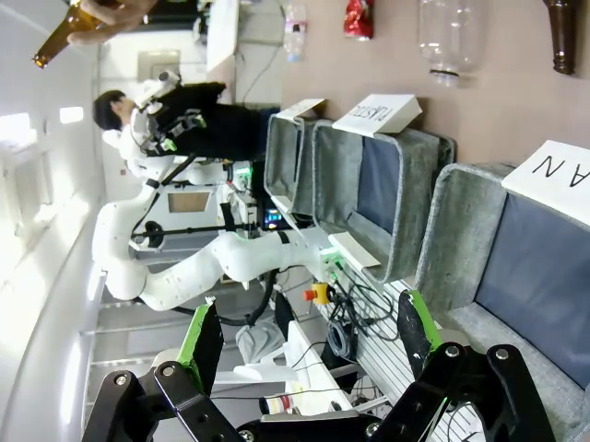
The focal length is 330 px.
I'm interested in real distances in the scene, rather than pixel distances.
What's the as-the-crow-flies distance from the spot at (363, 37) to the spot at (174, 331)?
Approx. 155.8 inches.
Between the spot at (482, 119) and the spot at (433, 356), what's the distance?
Approx. 15.8 inches.
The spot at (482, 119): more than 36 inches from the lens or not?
No.
